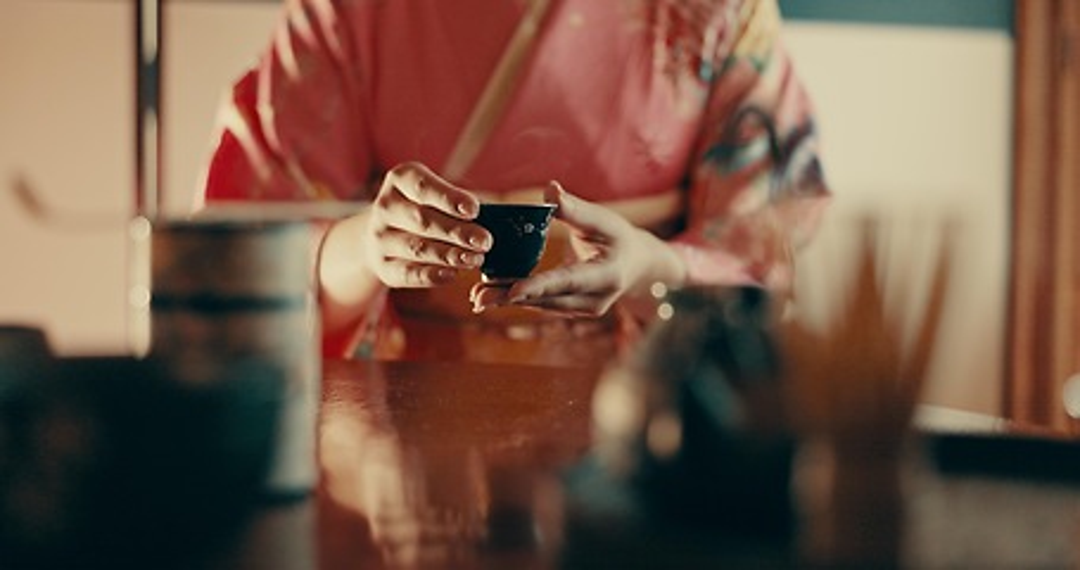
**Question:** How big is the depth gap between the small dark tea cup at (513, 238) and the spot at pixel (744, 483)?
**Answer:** By about 52cm.

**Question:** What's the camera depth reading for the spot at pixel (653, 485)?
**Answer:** Approximately 99cm.

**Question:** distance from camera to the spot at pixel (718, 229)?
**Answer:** About 196cm from the camera.

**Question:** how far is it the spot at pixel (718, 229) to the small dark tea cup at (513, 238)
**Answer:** Just about 50cm.

